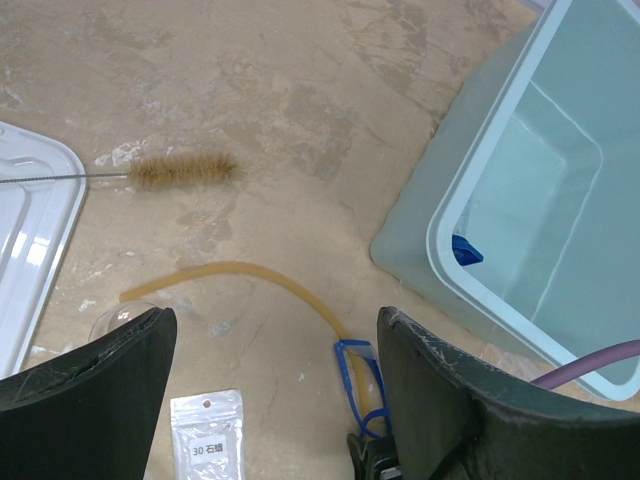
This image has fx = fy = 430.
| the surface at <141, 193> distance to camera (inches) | 13.7 |
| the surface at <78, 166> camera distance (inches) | 12.8 |
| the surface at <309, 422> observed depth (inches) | 15.2 |
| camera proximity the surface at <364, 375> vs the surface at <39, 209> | surface at <39, 209> |
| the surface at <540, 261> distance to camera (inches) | 18.4 |
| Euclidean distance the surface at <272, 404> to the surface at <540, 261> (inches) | 12.5 |
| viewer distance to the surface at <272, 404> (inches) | 14.8 |
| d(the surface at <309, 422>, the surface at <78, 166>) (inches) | 11.5 |
